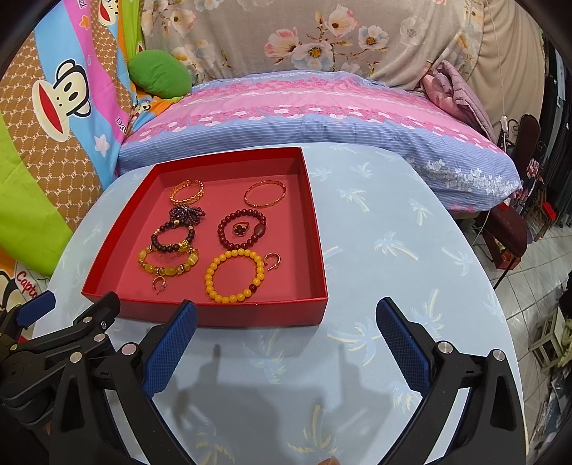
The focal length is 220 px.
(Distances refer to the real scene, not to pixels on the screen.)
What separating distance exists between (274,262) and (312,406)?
0.475 feet

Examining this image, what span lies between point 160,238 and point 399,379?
311 millimetres

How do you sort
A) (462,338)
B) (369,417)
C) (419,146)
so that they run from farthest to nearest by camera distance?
(419,146) → (462,338) → (369,417)

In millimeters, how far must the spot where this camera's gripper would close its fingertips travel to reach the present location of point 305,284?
83

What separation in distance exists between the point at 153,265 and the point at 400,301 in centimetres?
27.1

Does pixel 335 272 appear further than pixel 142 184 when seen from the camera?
No

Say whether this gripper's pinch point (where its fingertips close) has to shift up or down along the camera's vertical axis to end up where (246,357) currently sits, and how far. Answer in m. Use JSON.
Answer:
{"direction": "down", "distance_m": 0.062}

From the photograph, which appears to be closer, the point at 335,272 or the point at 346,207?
the point at 335,272

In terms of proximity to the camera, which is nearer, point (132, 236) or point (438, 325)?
point (438, 325)

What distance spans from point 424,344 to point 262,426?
0.141m

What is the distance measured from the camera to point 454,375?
0.045 metres

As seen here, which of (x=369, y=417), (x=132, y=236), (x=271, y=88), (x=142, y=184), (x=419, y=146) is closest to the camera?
(x=369, y=417)

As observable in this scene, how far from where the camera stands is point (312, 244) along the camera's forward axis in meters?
0.220

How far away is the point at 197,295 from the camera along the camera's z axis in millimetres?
204

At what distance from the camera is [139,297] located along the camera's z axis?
202 millimetres

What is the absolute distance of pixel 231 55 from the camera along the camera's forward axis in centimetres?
82.6

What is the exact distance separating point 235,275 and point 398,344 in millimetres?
173

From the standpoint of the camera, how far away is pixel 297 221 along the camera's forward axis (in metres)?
0.268

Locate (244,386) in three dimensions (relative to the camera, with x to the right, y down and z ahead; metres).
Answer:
(-0.035, 0.118, 0.150)

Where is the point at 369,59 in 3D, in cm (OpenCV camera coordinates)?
(44.0, -97.3, 82.7)

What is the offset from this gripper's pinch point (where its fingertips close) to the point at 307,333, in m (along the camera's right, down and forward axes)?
(0.017, 0.043, 0.051)

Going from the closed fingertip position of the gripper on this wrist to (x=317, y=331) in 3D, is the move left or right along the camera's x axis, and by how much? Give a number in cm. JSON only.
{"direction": "right", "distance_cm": 2.6}

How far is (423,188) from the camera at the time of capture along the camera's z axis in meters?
0.317

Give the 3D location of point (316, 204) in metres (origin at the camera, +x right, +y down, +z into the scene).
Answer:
(0.039, -0.048, 0.290)

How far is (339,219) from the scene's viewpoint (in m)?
0.269

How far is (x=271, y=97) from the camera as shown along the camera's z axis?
0.607m

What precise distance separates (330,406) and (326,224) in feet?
0.651
